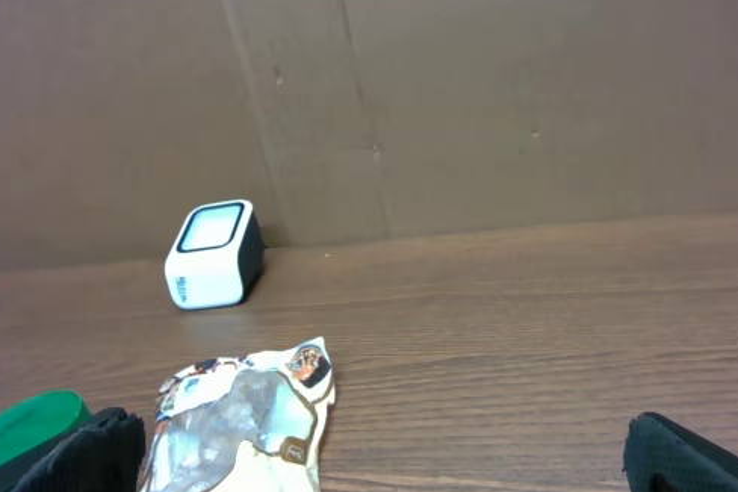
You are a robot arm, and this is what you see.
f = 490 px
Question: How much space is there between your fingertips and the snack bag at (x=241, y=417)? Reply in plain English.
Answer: roughly 28.3 cm

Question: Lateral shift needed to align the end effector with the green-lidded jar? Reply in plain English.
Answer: Estimate: 20.8 cm left.

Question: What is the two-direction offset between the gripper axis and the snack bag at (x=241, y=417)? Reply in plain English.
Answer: The gripper should go 10.9 cm left and 17.6 cm down.

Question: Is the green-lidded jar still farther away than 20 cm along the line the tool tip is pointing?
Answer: no

